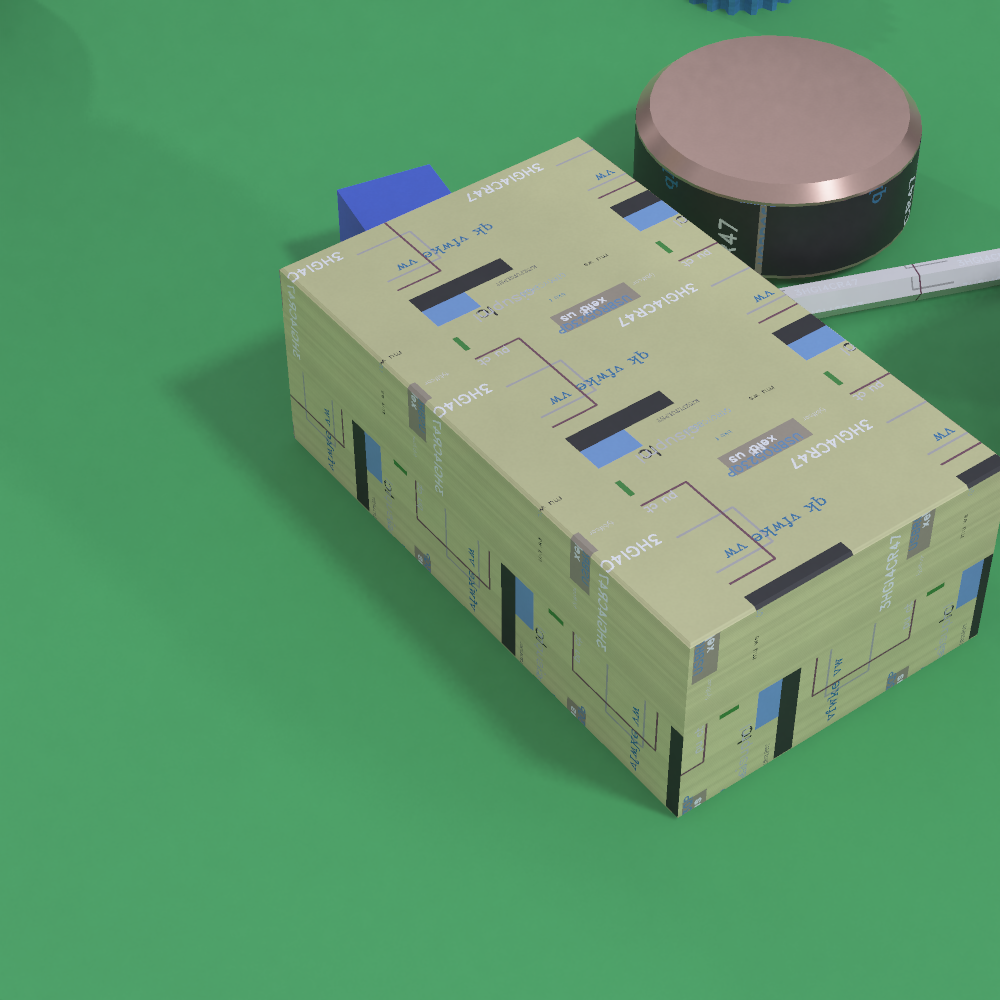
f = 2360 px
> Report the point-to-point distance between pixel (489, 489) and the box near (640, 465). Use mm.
37 mm
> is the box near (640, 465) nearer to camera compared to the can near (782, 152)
yes
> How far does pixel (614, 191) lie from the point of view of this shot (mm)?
628 mm
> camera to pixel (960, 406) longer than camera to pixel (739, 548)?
yes
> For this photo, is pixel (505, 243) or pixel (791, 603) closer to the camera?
pixel (791, 603)
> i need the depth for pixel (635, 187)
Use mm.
629 mm
